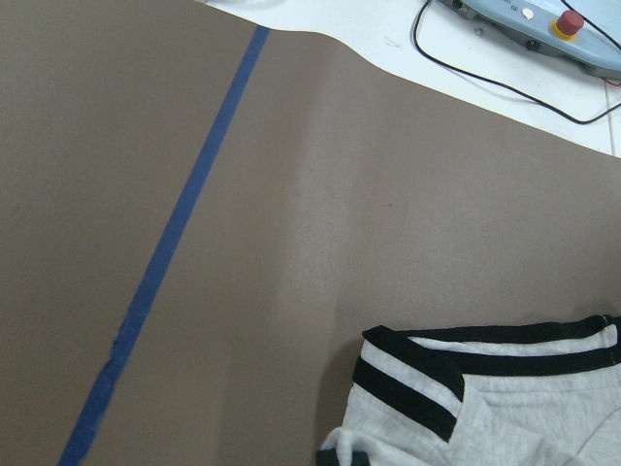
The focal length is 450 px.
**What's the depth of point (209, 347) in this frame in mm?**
232

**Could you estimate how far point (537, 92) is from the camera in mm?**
549

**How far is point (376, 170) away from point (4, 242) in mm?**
221

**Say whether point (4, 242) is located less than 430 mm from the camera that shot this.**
Yes

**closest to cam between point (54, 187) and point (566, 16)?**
point (54, 187)

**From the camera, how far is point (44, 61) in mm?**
284

